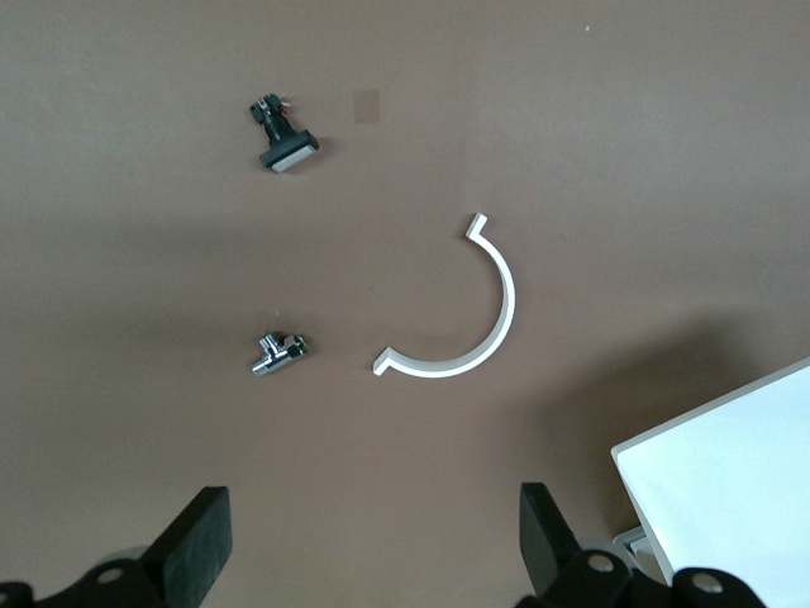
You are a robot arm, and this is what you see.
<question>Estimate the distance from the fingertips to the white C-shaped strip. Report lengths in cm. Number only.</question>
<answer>34.5</answer>
